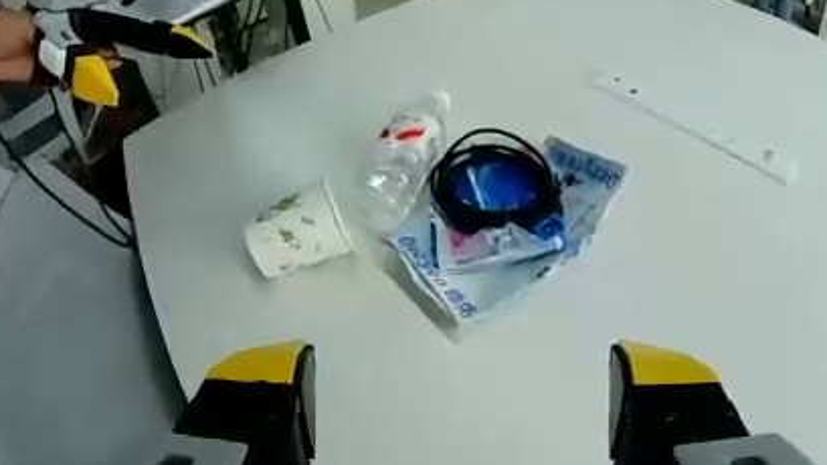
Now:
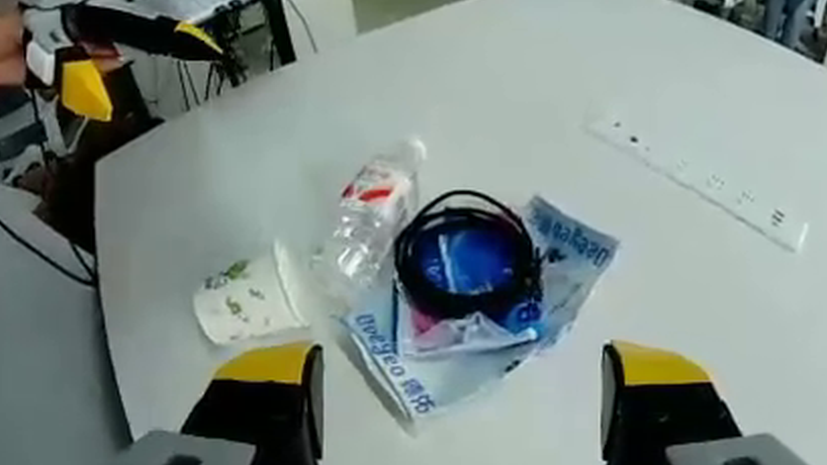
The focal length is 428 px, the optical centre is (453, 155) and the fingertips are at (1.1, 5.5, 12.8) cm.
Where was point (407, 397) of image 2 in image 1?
[451, 303]
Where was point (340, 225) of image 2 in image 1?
[381, 161]
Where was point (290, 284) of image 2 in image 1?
[338, 212]
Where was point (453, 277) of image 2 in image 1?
[484, 199]
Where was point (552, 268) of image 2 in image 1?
[570, 191]
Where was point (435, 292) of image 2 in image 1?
[470, 210]
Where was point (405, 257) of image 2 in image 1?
[440, 186]
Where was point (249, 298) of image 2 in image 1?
[301, 225]
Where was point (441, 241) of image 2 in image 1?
[470, 172]
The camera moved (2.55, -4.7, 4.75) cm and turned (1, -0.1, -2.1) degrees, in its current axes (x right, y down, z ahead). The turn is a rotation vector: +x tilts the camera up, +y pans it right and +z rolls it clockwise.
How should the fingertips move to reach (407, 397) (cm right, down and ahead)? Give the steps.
In image 1: (451, 303)
Lens distortion: too large to triangulate
Depth ≈ 25.2 cm
Right of the camera ≈ -3.1 cm
Down from the camera ≈ 16.3 cm
From the fingertips = (right, down, depth) - fingertips = (-3.1, 16.3, 25.2) - (1.1, 5.5, 12.8) = (-4.2, 10.8, 12.4) cm
Would the fingertips close on that exact spot? no
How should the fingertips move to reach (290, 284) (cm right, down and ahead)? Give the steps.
In image 1: (338, 212)
Lens distortion: too large to triangulate
Depth ≈ 29.8 cm
Right of the camera ≈ -12.5 cm
Down from the camera ≈ 9.8 cm
From the fingertips = (right, down, depth) - fingertips = (-12.5, 9.8, 29.8) - (1.1, 5.5, 12.8) = (-13.6, 4.3, 17.0) cm
Would the fingertips close on that exact spot? no
